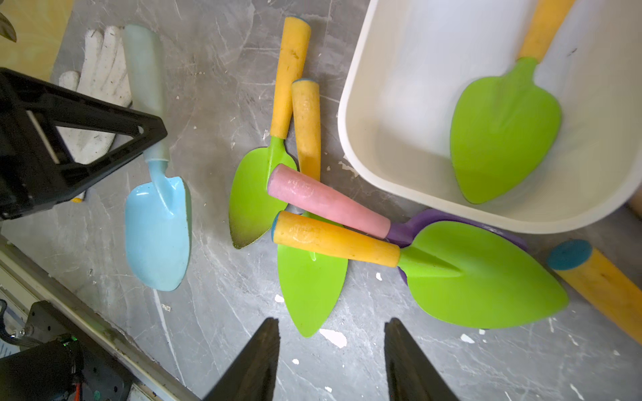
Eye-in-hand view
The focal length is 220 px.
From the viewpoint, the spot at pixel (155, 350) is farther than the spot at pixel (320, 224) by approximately 83mm.
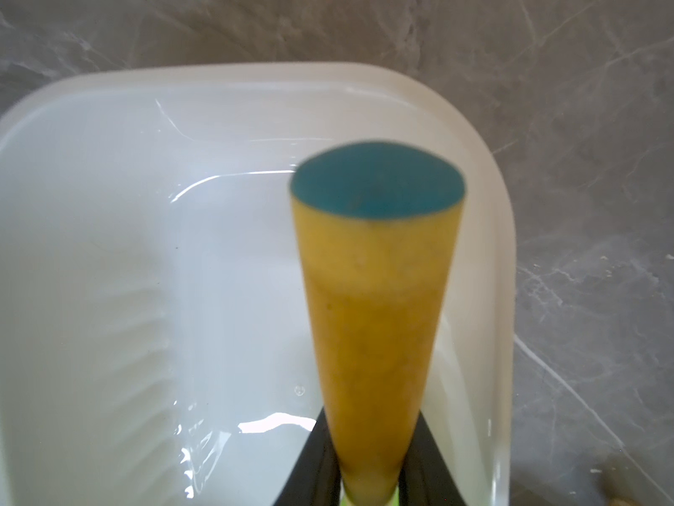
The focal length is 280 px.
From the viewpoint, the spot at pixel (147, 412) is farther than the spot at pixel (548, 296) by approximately 23mm.
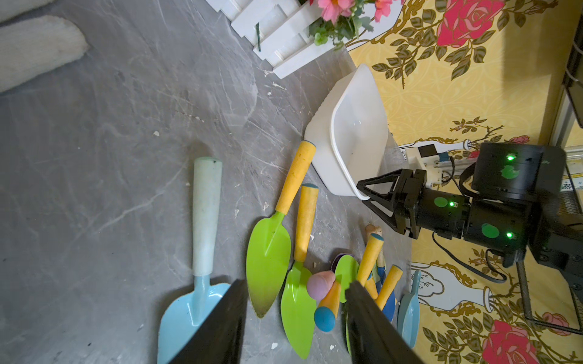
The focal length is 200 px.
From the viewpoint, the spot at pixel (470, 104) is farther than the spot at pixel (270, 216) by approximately 322mm.
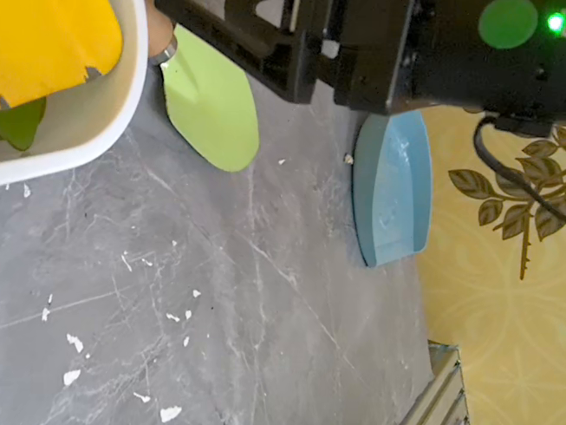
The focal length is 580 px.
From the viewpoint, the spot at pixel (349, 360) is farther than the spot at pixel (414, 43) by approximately 269mm.
